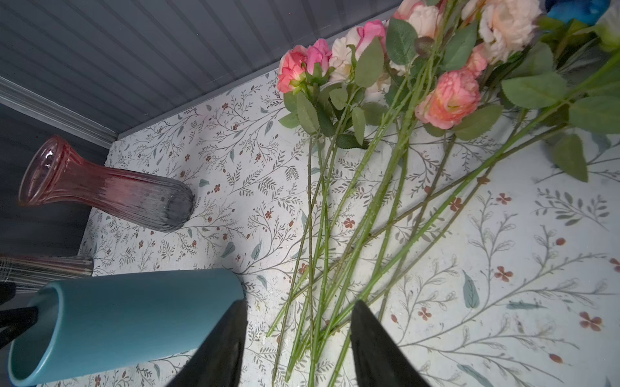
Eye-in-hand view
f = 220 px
Q: If the camera were pointing due north, would the blue vase at x=113, y=321 be east or west of the coral-pink bloom at x=319, y=53?
A: west
Q: If the camera focused exactly on the pink bloom at x=453, y=100, would the coral-pink bloom at x=319, y=53 be blurred because it lies behind the focus or in front of the focus?
A: behind the focus
Q: Suppose the photo fades out column by column, beginning on the left. Is the blue vase at x=113, y=321 gone before the middle of the picture?
A: yes
Q: Considering only the coral-pink bloom at x=319, y=53 and the blue vase at x=113, y=321, is the blue vase at x=113, y=321 in the foreground or the background?
A: the foreground
Q: In the camera image, which way should you not move to go from the coral-pink bloom at x=319, y=53 toward the pink bloom at x=453, y=100, right or left?
A: left
Q: To centre the pink bloom at x=453, y=100, which direction would be counterproductive to pan, left or right?
A: left
